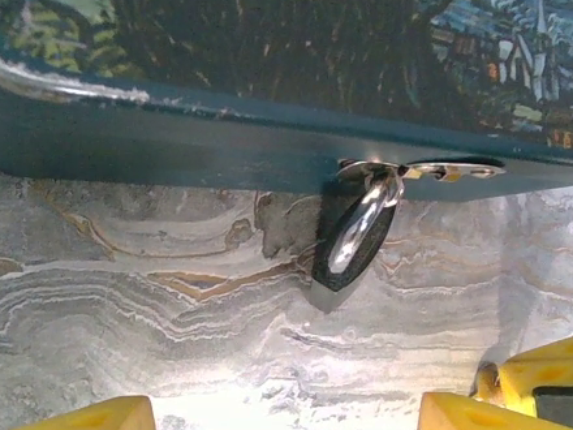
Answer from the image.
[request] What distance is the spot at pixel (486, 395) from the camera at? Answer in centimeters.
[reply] 18.7 cm.
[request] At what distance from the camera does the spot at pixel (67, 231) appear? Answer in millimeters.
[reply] 121 mm.
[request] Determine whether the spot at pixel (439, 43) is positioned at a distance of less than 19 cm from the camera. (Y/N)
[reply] Y.
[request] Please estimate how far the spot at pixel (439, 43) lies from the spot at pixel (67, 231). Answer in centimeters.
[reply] 9.2 cm.
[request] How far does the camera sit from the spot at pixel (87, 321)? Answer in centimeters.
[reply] 12.2 cm.
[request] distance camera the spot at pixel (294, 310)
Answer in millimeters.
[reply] 153 mm.
